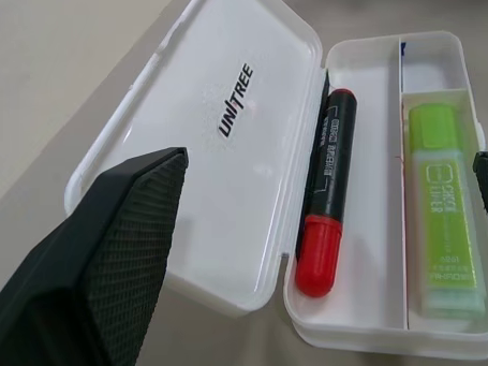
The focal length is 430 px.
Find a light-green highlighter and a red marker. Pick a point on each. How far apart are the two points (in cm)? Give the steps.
Light-green highlighter: at (442, 210), depth ≈ 19.8 cm
Red marker: at (326, 200), depth ≈ 20.5 cm
Difference across the image ≈ 5.4 cm
Depth difference = 20.5 - 19.8 = 0.7 cm
Total distance = √(difference across the image² + depth difference²) = √(5.4² + 0.7²) = 5.4 cm
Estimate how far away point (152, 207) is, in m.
0.080
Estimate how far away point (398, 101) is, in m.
0.264
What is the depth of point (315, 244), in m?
0.190
